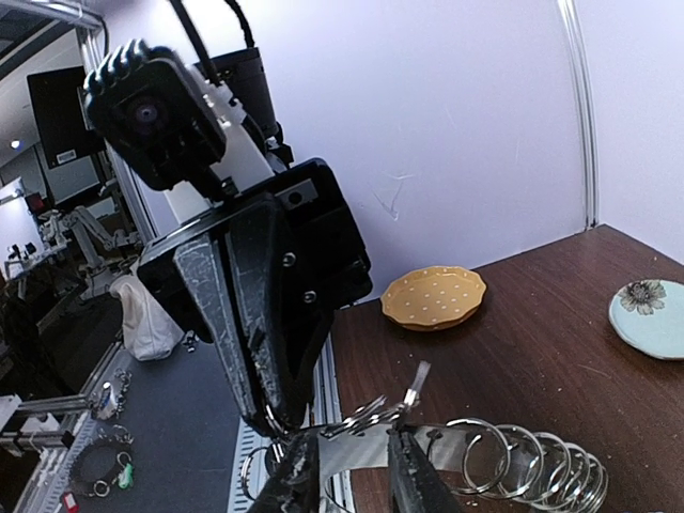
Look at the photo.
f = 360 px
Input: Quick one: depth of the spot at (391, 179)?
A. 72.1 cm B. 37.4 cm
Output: A
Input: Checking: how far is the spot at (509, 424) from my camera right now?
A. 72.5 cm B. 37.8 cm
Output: B
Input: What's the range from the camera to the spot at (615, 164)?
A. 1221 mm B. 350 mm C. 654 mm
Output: C
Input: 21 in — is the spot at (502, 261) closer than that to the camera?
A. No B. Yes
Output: A
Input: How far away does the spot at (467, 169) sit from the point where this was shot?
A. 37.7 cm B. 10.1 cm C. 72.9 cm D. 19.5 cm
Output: C
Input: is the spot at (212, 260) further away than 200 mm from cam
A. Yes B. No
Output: B
